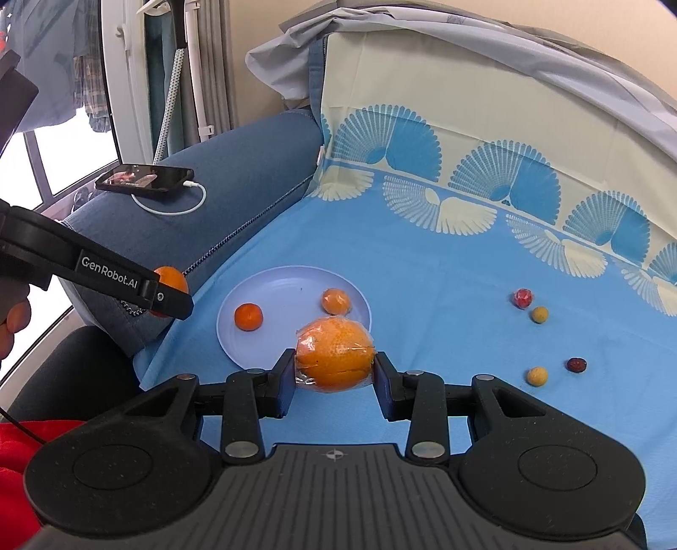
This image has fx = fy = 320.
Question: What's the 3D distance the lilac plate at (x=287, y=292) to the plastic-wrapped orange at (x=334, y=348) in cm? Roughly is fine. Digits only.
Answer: 34

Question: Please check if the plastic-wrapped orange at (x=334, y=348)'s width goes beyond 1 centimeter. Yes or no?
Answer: Yes

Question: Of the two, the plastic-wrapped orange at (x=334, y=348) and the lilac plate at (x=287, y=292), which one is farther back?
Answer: lilac plate

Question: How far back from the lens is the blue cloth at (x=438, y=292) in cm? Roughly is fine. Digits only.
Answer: 47

